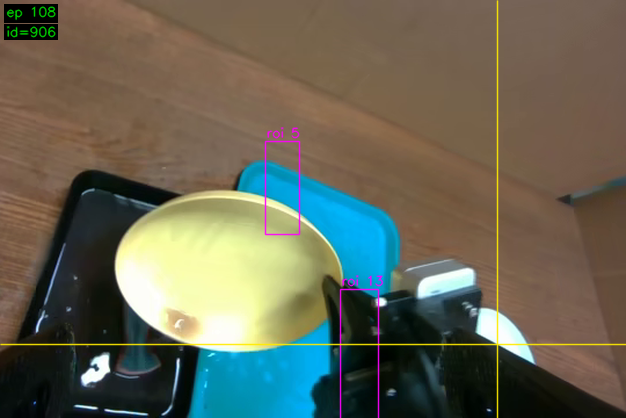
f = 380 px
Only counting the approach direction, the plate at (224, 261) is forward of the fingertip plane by 0.19 m.
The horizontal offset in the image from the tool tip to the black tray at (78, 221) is 0.22 m to the left.
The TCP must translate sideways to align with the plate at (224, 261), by 0.03 m to the left.
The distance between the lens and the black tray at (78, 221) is 0.46 m.
